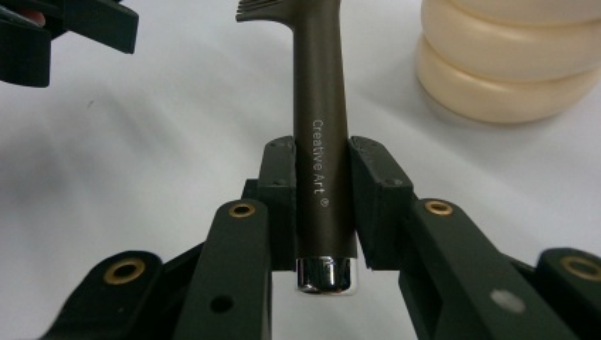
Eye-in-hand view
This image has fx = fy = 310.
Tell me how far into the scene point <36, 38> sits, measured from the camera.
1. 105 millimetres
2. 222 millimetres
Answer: 1
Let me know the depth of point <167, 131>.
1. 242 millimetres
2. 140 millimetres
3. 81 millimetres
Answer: 1
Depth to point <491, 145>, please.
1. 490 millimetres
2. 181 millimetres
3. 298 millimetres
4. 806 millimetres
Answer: 2
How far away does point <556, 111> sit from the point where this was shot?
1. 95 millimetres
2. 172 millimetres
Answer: 2
